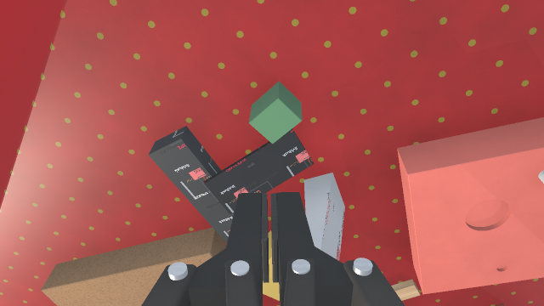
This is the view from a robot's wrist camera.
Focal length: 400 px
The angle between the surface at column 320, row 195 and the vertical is 0°.
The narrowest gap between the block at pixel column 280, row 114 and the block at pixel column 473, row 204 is 9.4 centimeters.
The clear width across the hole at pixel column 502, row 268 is 1.0 centimeters.
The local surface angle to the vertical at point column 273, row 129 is 90°.
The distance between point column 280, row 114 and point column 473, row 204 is 17.8 centimeters.
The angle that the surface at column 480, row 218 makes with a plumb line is 90°.
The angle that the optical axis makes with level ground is 55°.
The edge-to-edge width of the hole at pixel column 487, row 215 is 3.6 centimeters.
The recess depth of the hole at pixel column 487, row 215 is 0.5 centimeters.
